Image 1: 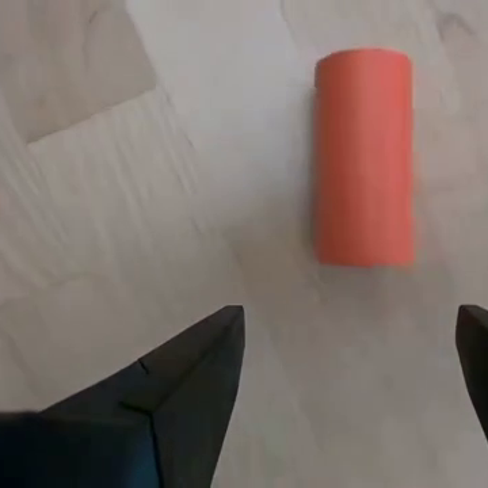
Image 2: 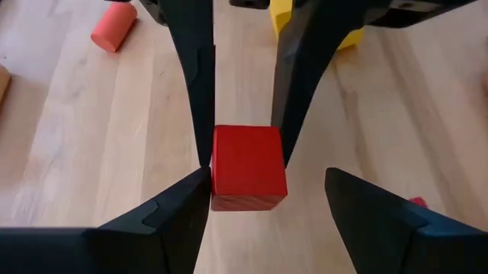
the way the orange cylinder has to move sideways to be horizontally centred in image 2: right.
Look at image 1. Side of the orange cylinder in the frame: right.
